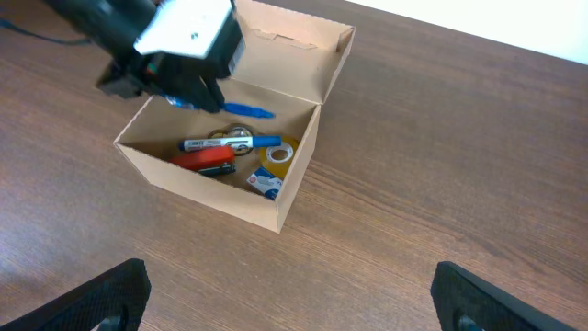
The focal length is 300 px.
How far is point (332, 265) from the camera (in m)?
0.357
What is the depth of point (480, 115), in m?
0.472
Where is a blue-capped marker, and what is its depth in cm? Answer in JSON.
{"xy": [240, 142], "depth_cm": 40.3}
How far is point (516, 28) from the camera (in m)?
0.543
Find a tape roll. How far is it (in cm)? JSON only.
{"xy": [277, 156], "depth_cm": 41.2}
